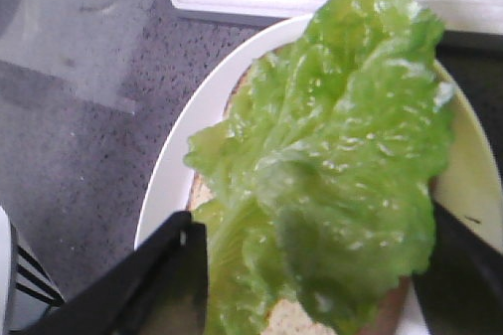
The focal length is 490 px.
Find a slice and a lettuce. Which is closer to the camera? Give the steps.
Slice: pixel (290, 334), depth ≈ 16.4 cm
Lettuce: pixel (339, 151), depth ≈ 12.4 cm
Comparison: 12.4 < 16.4
Closer to the camera: lettuce
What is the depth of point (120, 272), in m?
0.085
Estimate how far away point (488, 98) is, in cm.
16.0
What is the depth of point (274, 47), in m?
0.216
